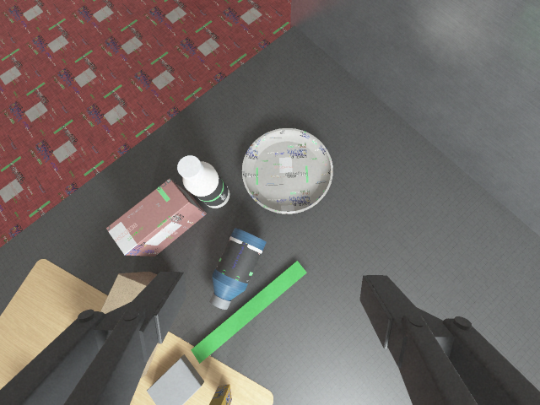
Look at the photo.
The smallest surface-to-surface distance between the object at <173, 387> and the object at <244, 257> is 9 cm.
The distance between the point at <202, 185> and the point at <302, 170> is 19 cm.
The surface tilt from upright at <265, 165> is 90 deg.
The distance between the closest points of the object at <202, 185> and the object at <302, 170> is 3 cm.
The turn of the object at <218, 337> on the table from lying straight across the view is 39 deg.
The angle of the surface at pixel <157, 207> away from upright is 90 deg.
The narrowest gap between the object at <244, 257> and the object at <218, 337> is 2 cm.
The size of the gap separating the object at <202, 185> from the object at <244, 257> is 5 cm.
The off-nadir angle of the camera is 14 deg.
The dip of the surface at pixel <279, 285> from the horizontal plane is 0 deg.
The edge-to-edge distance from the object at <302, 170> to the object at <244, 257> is 5 cm.
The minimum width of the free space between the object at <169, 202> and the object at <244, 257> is 6 cm.
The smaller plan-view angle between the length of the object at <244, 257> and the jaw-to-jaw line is 67 deg.
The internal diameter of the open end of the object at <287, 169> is 15 cm.
